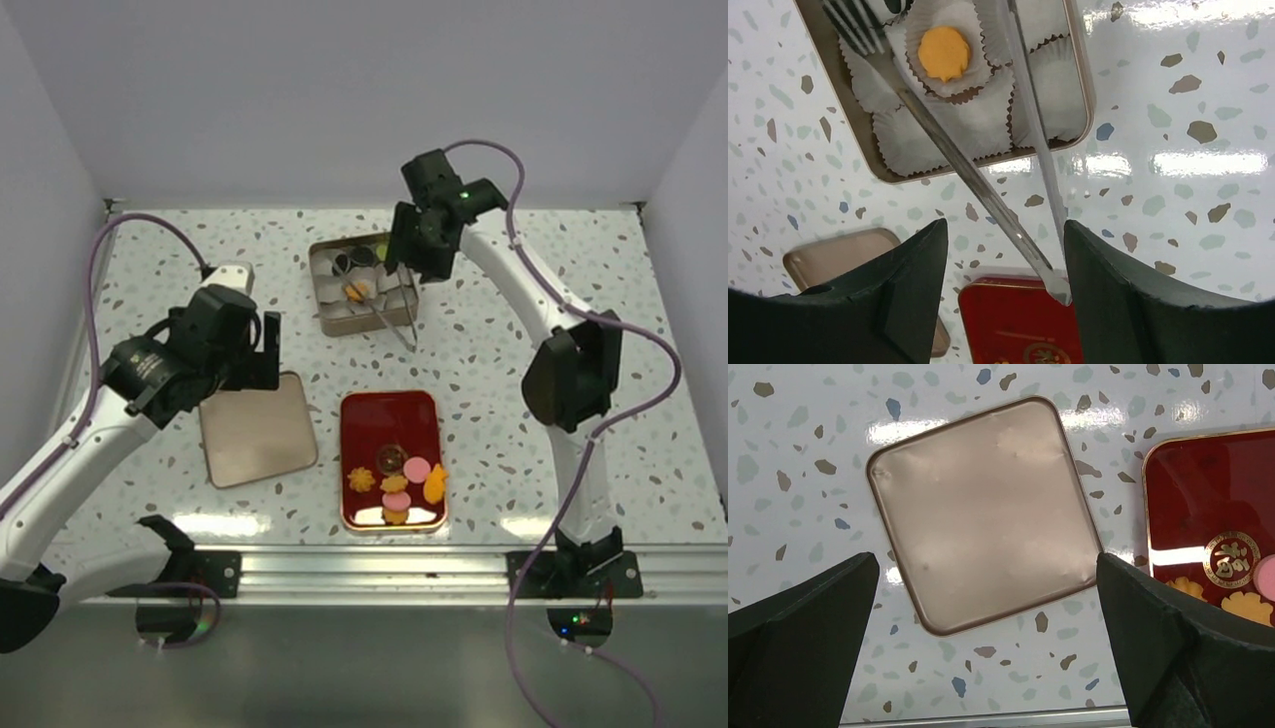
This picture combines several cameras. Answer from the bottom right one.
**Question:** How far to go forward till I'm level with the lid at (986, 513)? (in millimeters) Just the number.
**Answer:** 146

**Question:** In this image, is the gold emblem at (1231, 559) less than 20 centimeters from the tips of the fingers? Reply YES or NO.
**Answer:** NO

